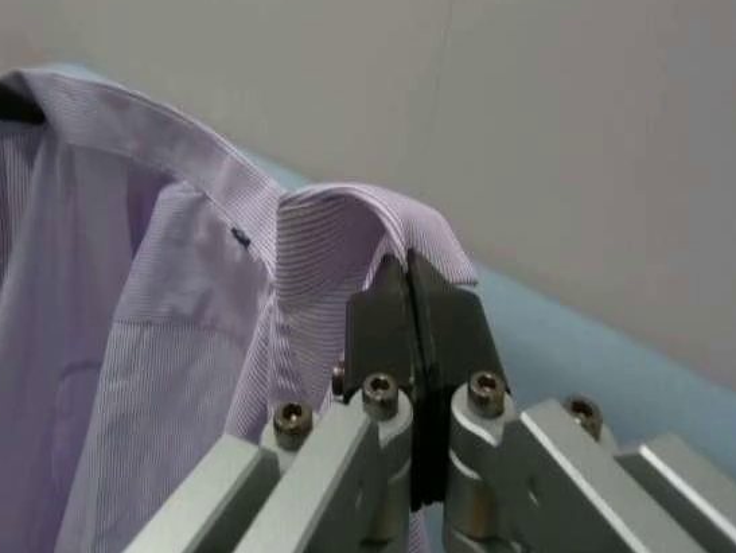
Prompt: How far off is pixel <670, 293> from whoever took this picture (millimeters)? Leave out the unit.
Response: 508

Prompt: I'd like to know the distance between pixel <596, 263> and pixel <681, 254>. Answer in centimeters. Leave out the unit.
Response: 8.6

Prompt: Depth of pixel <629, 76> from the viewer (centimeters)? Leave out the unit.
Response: 49.7

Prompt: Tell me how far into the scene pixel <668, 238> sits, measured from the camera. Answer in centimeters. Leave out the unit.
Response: 50.0

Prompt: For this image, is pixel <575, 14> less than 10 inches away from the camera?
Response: no

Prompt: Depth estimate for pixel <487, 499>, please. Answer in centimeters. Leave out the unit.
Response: 9.1

